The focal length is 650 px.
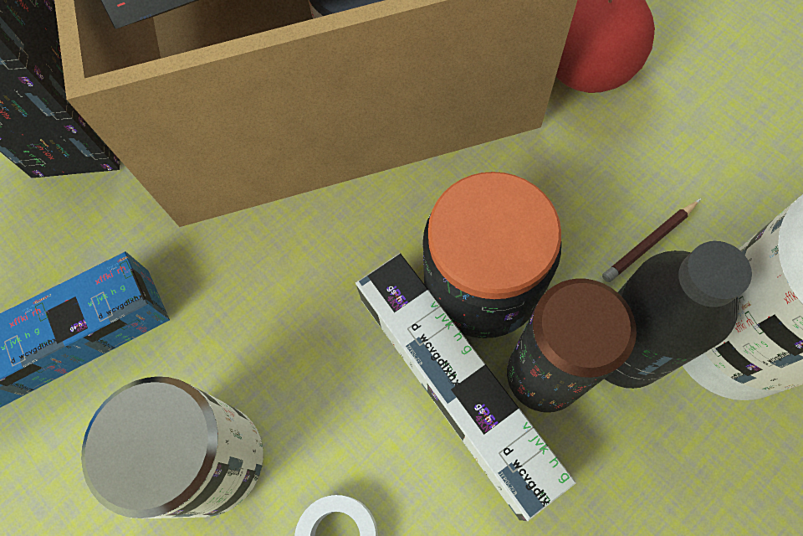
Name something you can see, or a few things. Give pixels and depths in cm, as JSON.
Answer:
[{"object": "can", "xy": [170, 451], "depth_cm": 34.6}]

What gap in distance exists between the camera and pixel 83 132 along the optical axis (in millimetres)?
481

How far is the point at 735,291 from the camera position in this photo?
312mm

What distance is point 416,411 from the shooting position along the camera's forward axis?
0.457 meters

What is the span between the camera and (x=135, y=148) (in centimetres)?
41.0

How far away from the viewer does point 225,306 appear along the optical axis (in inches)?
19.28

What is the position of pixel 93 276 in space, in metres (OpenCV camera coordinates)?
(-0.216, 0.006, 0.457)

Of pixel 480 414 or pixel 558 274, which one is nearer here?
pixel 480 414

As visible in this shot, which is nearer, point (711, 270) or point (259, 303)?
point (711, 270)

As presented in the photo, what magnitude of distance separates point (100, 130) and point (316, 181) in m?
0.167

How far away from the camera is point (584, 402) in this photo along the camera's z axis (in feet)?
1.489

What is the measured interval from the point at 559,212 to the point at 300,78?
0.739 ft

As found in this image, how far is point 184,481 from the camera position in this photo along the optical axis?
1.117ft

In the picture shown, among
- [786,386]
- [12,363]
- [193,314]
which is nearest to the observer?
[786,386]

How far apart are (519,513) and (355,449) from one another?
11.6 centimetres

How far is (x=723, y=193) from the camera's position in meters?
0.504

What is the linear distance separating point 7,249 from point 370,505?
1.134ft

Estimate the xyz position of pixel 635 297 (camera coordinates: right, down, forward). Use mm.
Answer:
(129, 16, 360)
